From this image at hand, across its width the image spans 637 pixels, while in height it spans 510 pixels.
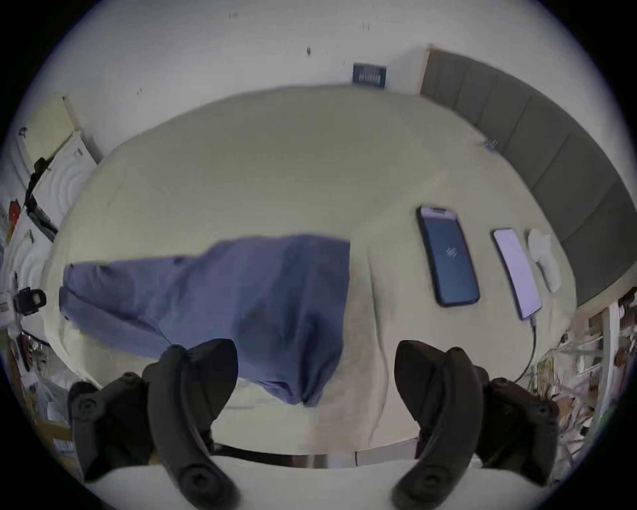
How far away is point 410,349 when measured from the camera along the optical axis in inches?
3.22

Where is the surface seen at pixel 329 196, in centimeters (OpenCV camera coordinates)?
(1.6, -8.6, 26.4)

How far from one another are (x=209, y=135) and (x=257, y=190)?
0.319 m

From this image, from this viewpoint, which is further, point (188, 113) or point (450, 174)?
point (188, 113)

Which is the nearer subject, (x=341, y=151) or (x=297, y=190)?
(x=297, y=190)

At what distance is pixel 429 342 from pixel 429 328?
16 mm

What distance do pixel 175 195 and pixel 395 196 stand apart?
38.7cm

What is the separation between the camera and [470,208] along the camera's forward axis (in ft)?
0.828

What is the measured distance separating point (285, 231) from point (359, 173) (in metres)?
0.159

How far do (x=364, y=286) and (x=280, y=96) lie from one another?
2.466ft

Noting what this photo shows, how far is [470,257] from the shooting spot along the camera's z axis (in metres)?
0.215

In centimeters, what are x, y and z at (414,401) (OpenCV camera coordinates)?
(4.5, 6.8, 6.3)

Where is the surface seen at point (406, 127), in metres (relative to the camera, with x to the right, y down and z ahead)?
(0.225, -0.329, 0.376)

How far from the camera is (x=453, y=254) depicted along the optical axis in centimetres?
21.7

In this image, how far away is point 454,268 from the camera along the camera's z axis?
209mm

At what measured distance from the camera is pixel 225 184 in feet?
0.924

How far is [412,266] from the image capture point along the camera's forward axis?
216mm

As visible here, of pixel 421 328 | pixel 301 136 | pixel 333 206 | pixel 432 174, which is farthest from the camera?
pixel 301 136

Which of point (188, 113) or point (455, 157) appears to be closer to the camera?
point (455, 157)

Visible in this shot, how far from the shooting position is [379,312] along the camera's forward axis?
0.629 feet

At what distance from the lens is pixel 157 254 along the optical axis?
220mm

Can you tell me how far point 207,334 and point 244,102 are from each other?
78.7 cm

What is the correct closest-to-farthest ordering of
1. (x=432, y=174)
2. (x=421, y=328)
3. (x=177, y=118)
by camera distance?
(x=421, y=328) → (x=432, y=174) → (x=177, y=118)
